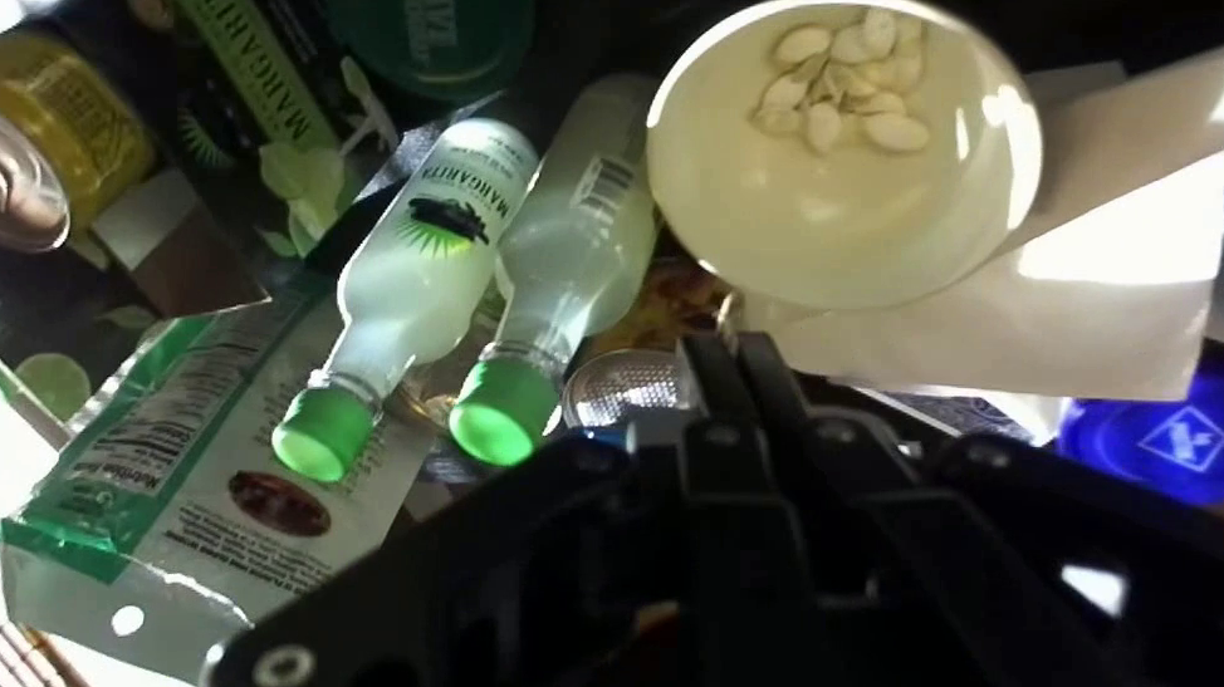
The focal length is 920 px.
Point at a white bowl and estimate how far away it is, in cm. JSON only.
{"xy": [846, 230], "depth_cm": 31.8}
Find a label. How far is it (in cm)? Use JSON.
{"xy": [612, 173], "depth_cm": 29.3}
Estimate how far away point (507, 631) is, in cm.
10.3
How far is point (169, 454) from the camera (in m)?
0.380
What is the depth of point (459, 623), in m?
0.095
